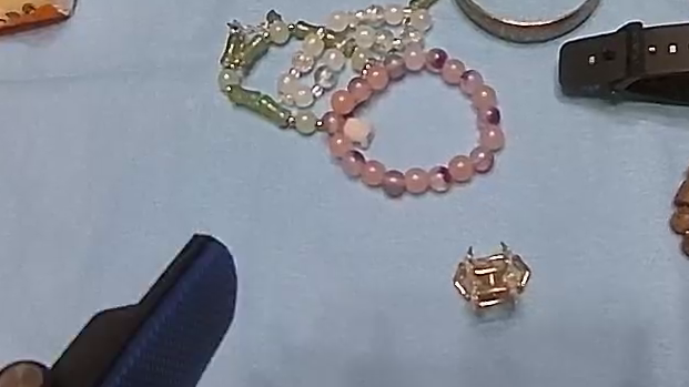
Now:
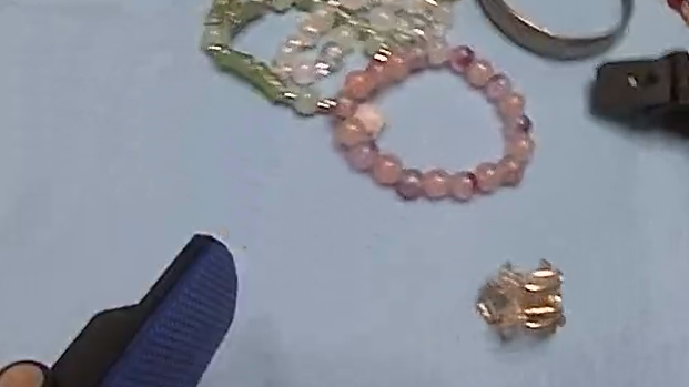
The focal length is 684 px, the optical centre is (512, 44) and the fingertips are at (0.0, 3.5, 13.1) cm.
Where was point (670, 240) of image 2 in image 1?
[643, 206]
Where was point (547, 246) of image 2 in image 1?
[514, 227]
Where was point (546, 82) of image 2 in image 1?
[520, 68]
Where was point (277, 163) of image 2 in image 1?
[285, 179]
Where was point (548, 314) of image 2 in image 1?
[499, 293]
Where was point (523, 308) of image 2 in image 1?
[478, 290]
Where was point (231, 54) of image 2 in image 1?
[241, 92]
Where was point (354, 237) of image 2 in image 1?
[349, 236]
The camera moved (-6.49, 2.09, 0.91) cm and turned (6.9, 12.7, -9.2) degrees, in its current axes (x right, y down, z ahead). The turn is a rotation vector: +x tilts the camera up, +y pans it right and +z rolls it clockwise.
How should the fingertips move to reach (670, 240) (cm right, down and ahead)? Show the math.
In image 1: (643, 206)
Lens distortion: small
Corrected for the turn = (643, 206) rotated by (-6.9, -12.7, 9.2) degrees = (457, 300)
Parallax in x = 457 − 670 = -213 px
Pixels from centre = 457 − 512 = -55 px
Depth = (focal length × move right − pixels from centre × move ahead) ÷ parallax = (684 × (-6.49) − (-55) × 0.91) ÷ (-213) = (-4439.16 − (-50.05)) ÷ (-213) = -4389.11 ÷ (-213) = 20.6 cm
Right of the camera ≈ 5.0 cm
Down from the camera ≈ 6.2 cm
Offset = (right, down, depth) − fingertips = (5.0, 6.2, 20.6) − (0.0, 3.5, 13.1) = (5.0, 2.7, 7.5) cm
If I closed now, would that point be between the fingertips? no
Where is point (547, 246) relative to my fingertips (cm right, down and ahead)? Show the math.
In image 1: (514, 227)
Lens distortion: small
Corrected for the turn = (514, 227) rotated by (-6.9, -12.7, 9.2) degrees = (318, 311)
Parallax in x = 318 − 547 = -229 px
Pixels from centre = 318 − 512 = -194 px
Depth = (focal length × move right − pixels from centre × move ahead) ÷ parallax = (684 × (-6.49) − (-194) × 0.91) ÷ (-229) = (-4439.16 − (-176.54)) ÷ (-229) = -4262.62 ÷ (-229) = 18.6 cm
Right of the camera ≈ 1.0 cm
Down from the camera ≈ 5.7 cm
Offset = (right, down, depth) − fingertips = (1.0, 5.7, 18.6) − (0.0, 3.5, 13.1) = (1.0, 2.2, 5.5) cm
If I closed now, would that point be between the fingertips? no
